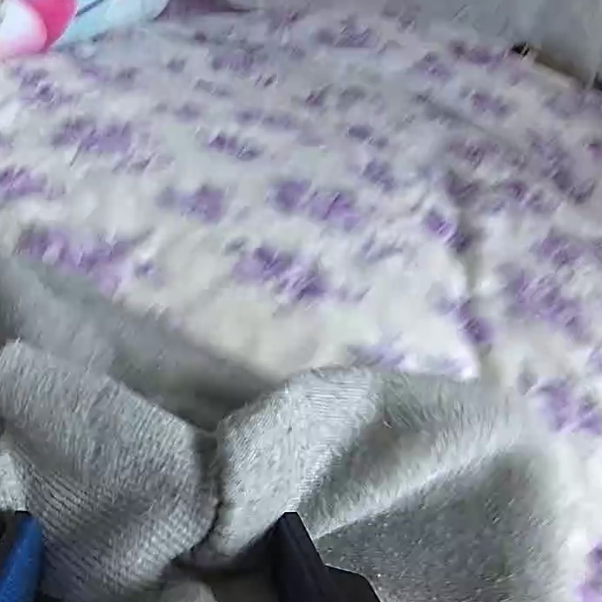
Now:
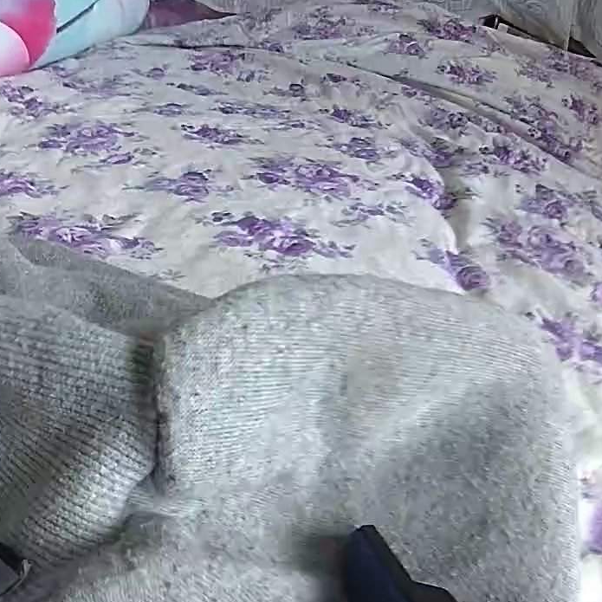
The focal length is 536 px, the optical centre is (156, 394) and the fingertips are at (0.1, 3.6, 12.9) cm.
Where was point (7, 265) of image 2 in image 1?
[29, 301]
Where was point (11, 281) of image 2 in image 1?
[34, 321]
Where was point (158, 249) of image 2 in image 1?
[171, 277]
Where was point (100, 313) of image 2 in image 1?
[122, 368]
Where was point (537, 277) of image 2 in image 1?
[541, 334]
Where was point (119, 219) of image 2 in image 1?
[131, 238]
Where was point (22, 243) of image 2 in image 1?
[40, 269]
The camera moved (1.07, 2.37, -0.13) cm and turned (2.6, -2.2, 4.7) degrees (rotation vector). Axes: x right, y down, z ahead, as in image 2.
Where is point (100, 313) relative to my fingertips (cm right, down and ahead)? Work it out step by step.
Match in image 1: (122, 368)
Lens distortion: small
Without the rotation = (122, 368) rotated by (-2.6, 2.2, -4.7) degrees = (142, 394)
Disparity in y = 394 - 313 = 81 px
Pixels from centre = 394 - 394 = 0 px
Depth = (focal length * move down - pixels from centre * move ahead) / disparity = (536 * 2.37 - 0 * (-0.13)) / 81 = (1270.32 - 0) / 81 = 1270.32 / 81 = 15.7 cm
Right of the camera = (x - centre x) * depth / focal length = (100 - 156) * 15.7 / 536 = -1.6 cm
Down from the camera = (y - centre y) * depth / focal length = (313 - 394) * 15.7 / 536 = -2.4 cm
Offset = (right, down, depth) - fingertips = (-1.6, -2.4, 15.7) - (0.1, 3.6, 12.9) = (-1.7, -6.0, 2.8) cm
Is that point where the fingertips would close? no
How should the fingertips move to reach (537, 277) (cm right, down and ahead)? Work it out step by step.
Match in image 1: (541, 334)
Lens distortion: too large to triangulate
Depth by eye ≈ 23.4 cm
Right of the camera ≈ 20.9 cm
Down from the camera ≈ -6.5 cm
Offset = (right, down, depth) - fingertips = (20.9, -6.5, 23.4) - (0.1, 3.6, 12.9) = (20.8, -10.1, 10.5) cm
Is that point where the fingertips would close? no
